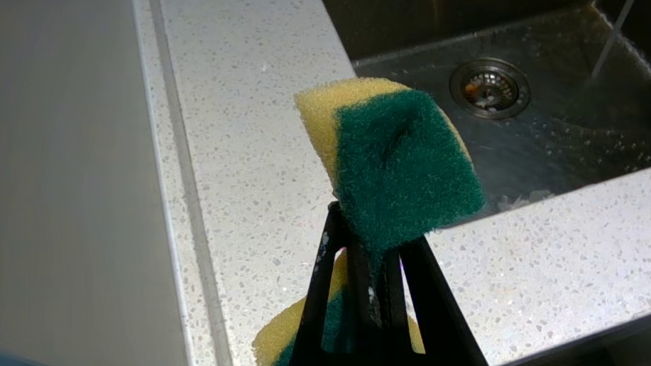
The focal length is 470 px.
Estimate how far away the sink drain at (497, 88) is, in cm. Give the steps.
Physical size ≈ 11.8 cm
Opposite edges: (450, 88), (528, 88)
Size in the image = 528 − 450 = 78 px
Distance from the camera = focal length × physical size / size in the image = 470 × 11.8 / 78 = 71.1 cm
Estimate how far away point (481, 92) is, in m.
0.691
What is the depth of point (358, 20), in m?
0.658
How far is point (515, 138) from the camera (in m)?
0.654
